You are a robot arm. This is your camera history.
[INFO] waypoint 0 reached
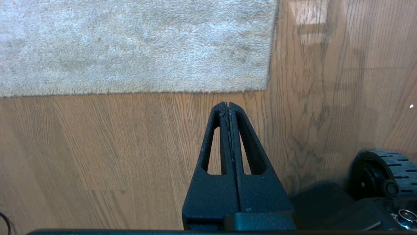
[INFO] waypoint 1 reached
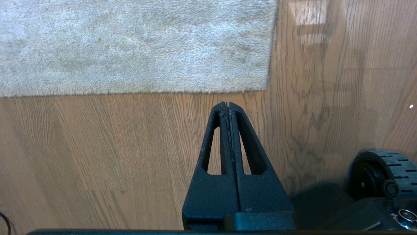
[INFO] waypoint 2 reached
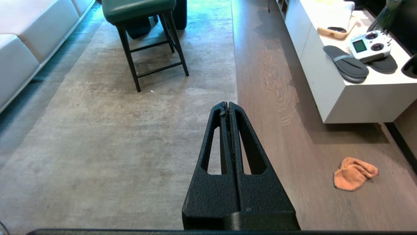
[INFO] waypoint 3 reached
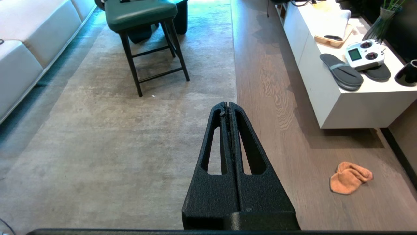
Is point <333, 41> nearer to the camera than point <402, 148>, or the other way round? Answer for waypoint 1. point <333, 41>
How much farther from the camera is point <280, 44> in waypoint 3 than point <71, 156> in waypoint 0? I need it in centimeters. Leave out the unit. 140
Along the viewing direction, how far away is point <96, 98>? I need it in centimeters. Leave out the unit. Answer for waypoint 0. 48
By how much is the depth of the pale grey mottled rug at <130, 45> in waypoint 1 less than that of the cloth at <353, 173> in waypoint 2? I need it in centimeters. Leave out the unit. 66
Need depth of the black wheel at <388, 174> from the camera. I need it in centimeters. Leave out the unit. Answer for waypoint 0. 42
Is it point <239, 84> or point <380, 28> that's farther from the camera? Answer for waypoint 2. point <239, 84>
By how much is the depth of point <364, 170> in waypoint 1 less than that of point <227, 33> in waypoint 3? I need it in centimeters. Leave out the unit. 168
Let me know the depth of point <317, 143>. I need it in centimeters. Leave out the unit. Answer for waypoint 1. 50
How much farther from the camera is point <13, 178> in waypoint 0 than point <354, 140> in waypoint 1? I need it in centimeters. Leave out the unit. 11
